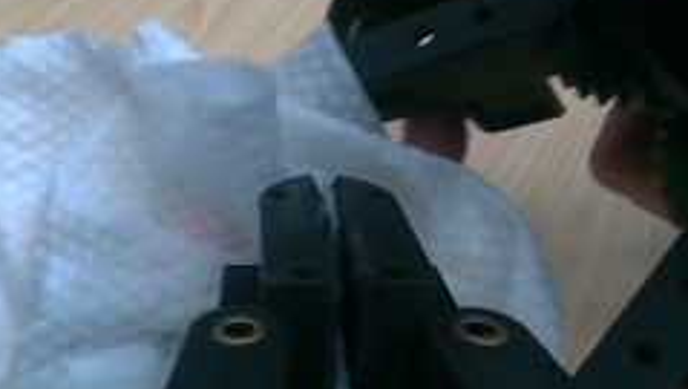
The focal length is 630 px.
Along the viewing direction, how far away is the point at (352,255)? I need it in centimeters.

8.3 centimeters

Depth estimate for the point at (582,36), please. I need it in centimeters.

10.5 centimeters

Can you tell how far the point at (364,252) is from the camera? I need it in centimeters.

8.0 centimeters

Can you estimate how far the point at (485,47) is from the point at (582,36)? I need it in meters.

0.015 meters

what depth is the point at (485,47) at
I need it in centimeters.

10.7 centimeters

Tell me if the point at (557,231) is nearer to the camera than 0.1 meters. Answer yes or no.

No

